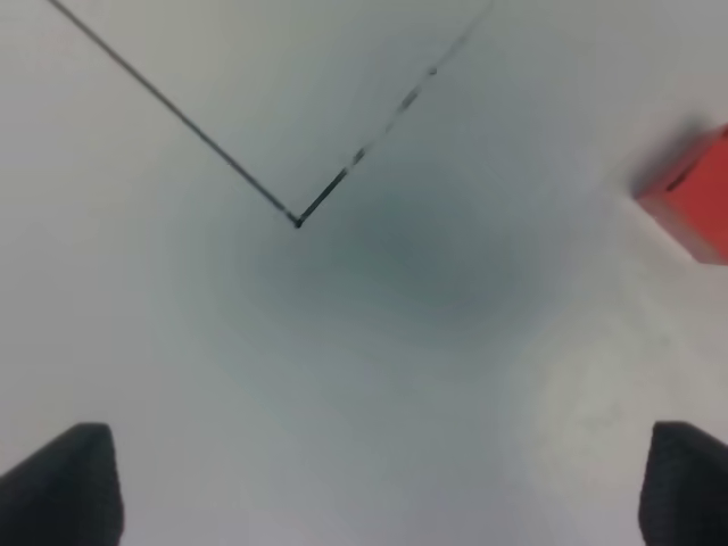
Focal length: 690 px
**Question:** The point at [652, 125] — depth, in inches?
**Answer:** around 12.4in

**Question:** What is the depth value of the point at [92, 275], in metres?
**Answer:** around 0.369m

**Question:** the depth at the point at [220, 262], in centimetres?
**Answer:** around 35.5cm

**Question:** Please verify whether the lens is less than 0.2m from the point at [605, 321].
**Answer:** no

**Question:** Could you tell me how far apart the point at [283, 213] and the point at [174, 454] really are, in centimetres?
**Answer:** around 14.0cm

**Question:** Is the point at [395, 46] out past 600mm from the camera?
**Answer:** no

